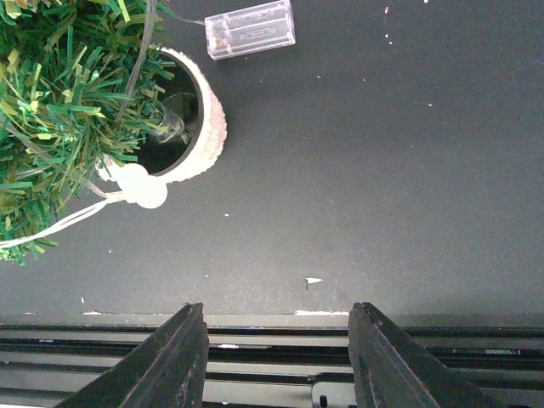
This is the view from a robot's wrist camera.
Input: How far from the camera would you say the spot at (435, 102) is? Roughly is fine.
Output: About 10 inches.
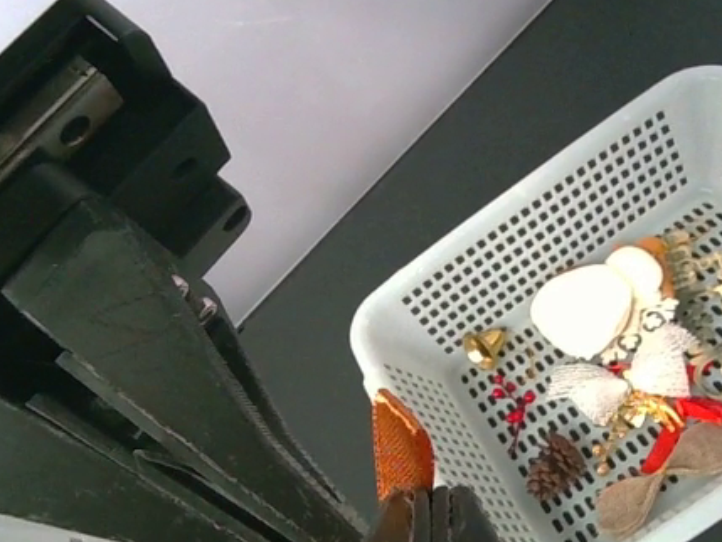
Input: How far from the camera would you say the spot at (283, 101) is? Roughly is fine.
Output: About 27 inches.
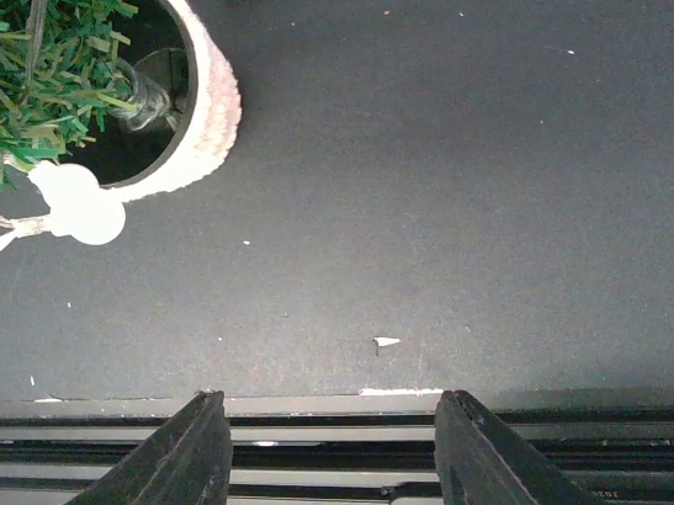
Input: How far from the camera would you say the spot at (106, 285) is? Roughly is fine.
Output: About 12 inches.
